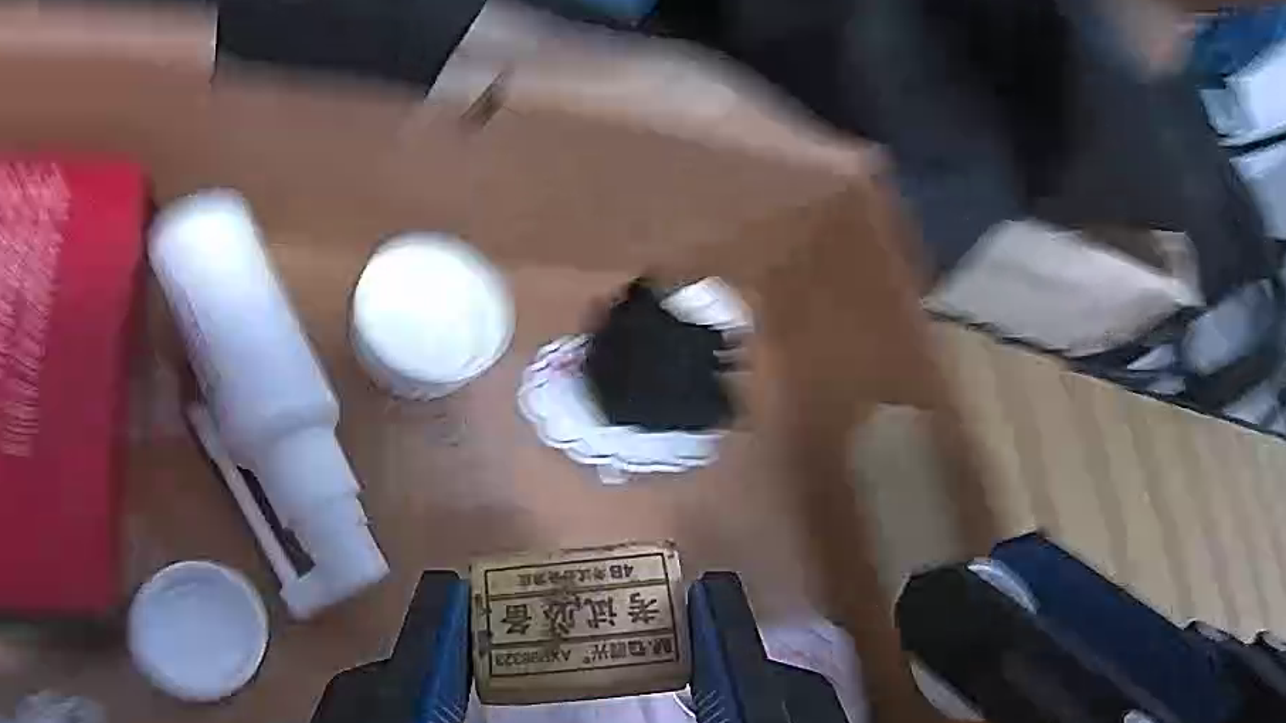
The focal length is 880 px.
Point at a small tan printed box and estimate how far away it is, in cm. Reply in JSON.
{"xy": [577, 621], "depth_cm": 12.7}
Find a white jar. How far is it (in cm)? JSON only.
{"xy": [431, 316], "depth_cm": 21.6}
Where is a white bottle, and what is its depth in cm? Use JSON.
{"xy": [265, 394], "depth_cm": 18.1}
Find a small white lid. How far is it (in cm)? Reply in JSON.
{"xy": [197, 628], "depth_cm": 16.5}
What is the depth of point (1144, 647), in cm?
12.4
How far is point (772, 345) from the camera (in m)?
0.28
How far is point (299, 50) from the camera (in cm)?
28.5
